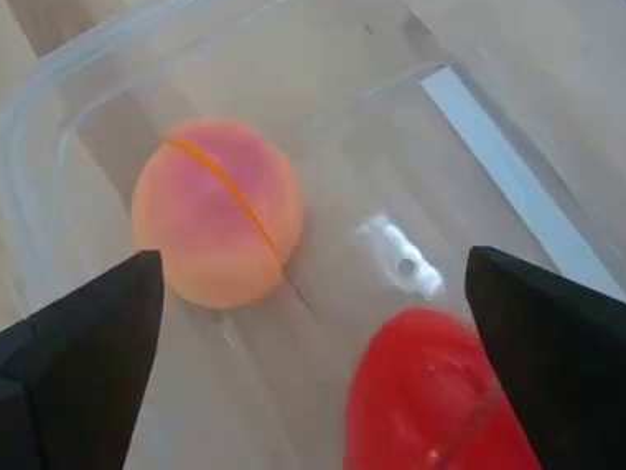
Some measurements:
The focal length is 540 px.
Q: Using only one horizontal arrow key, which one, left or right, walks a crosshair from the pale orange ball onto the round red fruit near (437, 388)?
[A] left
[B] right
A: B
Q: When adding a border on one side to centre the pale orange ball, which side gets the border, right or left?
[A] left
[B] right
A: A
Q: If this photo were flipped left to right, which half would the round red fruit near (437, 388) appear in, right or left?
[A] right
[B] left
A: B
